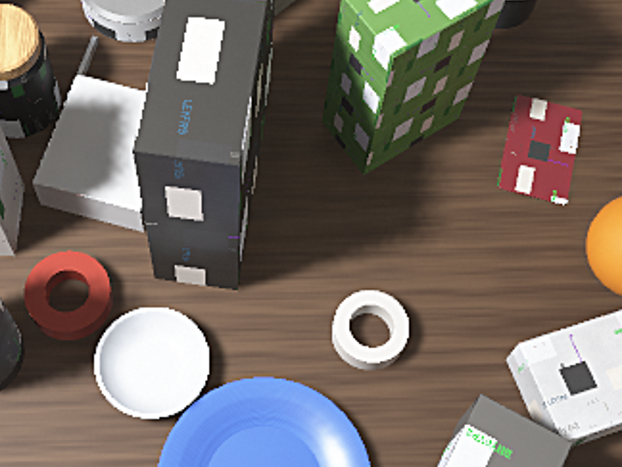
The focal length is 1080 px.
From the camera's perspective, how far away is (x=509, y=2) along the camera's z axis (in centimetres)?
86.4

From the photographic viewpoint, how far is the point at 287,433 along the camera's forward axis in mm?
749

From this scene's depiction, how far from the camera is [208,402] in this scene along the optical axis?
0.743 meters

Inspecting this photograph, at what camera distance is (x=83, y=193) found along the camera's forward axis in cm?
77.0

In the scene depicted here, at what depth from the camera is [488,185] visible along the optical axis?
2.754 ft

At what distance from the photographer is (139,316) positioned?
0.759 meters

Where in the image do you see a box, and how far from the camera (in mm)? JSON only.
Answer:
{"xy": [208, 102], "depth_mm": 620}

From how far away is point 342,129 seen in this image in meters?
0.822
